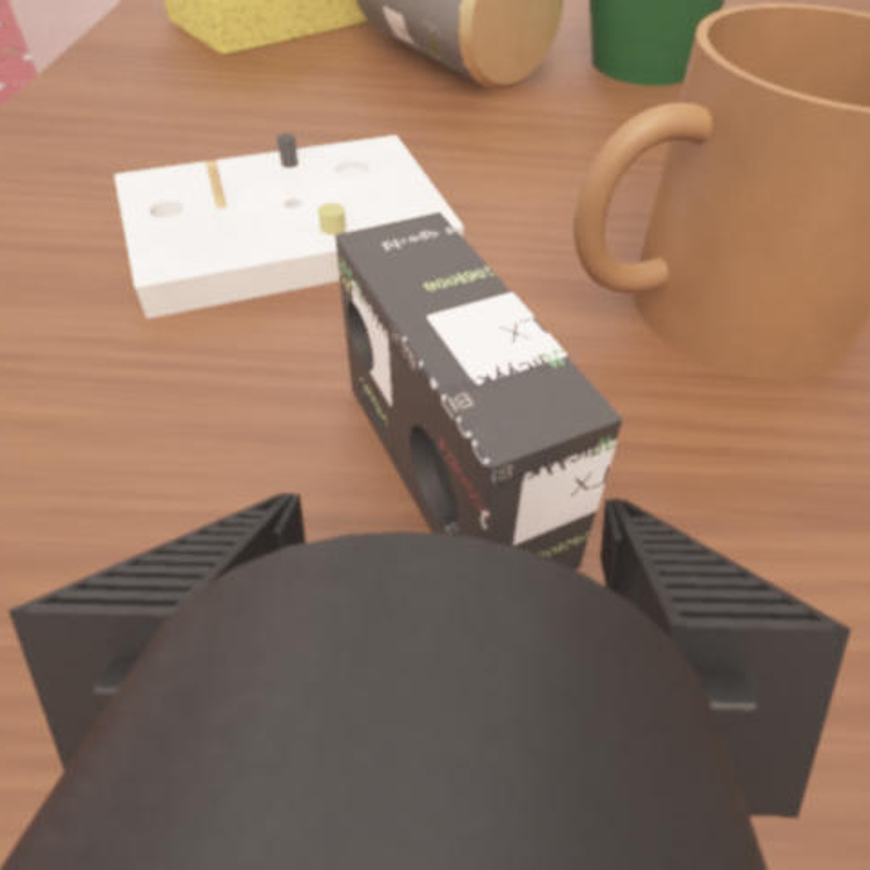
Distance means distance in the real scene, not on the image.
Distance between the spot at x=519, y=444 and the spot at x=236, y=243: 0.171 m
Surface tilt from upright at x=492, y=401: 90°
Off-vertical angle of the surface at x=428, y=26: 11°
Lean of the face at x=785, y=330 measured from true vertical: 0°
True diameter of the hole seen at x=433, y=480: 0.029 m
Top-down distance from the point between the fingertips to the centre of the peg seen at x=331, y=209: 0.163 m
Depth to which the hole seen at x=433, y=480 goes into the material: 0.006 m
